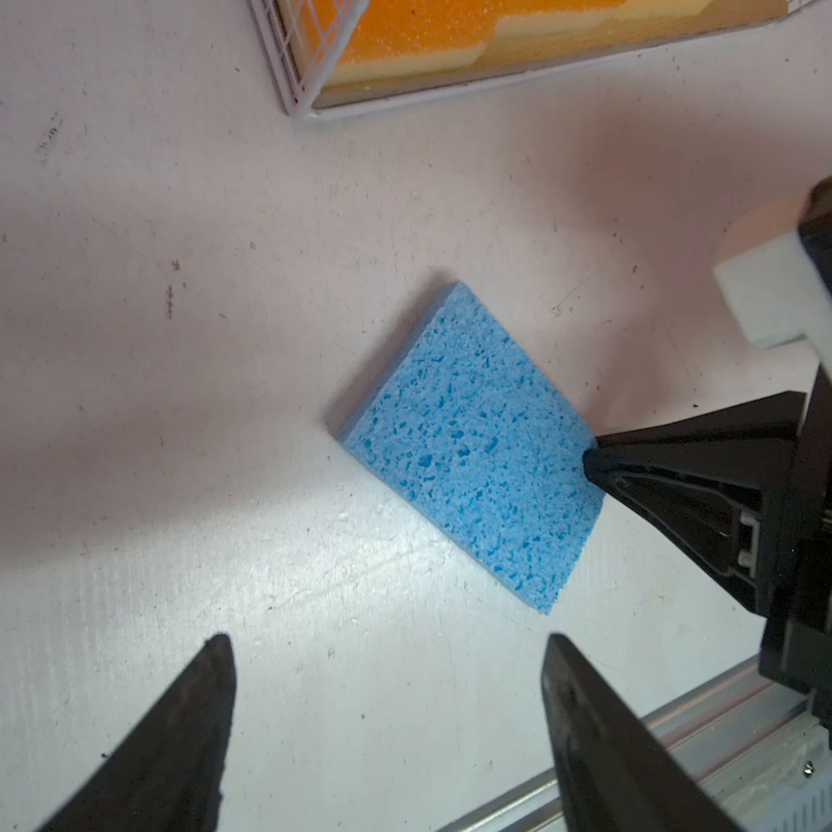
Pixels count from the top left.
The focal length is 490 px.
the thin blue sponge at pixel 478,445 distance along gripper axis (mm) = 102
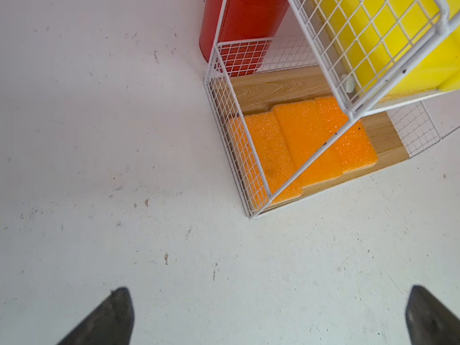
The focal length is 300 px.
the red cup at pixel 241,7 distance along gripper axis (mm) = 329
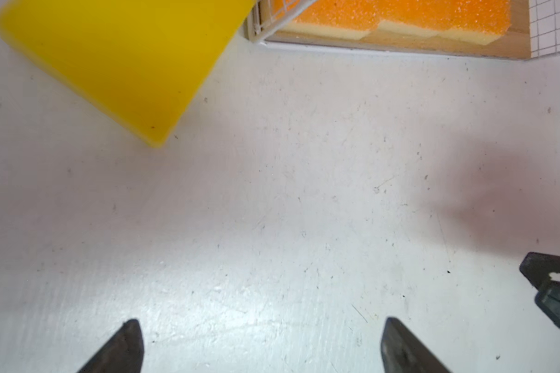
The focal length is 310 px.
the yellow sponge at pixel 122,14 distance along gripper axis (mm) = 82
